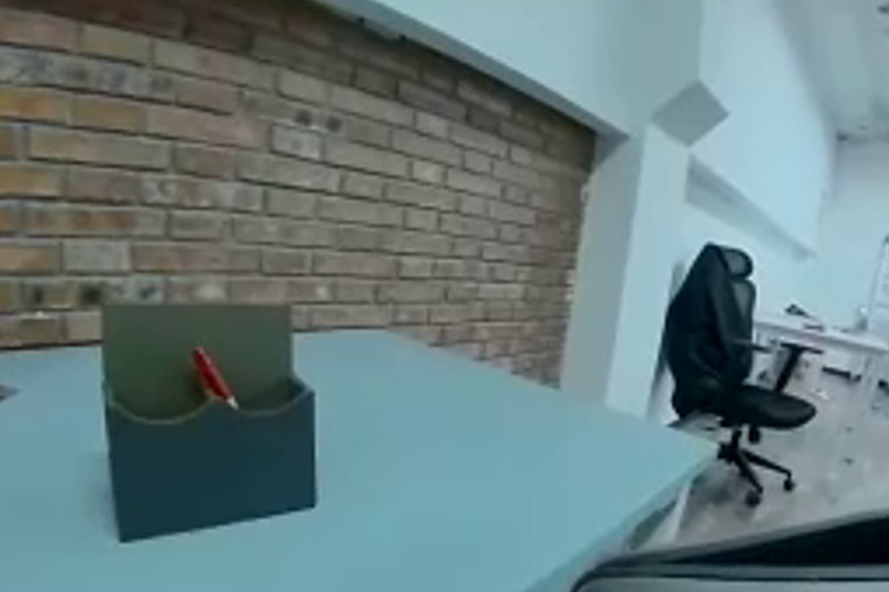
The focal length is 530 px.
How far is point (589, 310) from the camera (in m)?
1.775
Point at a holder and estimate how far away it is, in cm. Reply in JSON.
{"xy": [208, 432], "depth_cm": 35.5}
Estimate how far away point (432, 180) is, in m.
1.216
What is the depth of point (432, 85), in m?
1.140
